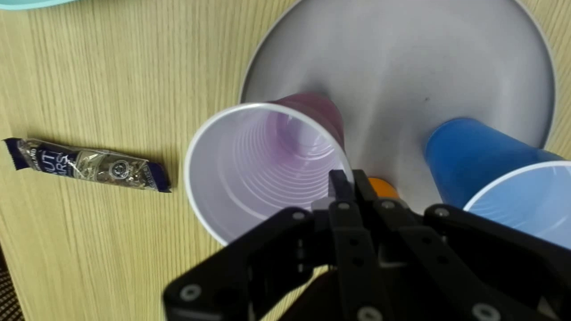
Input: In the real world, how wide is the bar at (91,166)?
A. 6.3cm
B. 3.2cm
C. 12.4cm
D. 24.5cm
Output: B.
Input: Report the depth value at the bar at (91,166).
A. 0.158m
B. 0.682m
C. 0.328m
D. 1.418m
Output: C.
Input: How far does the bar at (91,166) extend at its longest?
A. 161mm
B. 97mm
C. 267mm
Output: A.
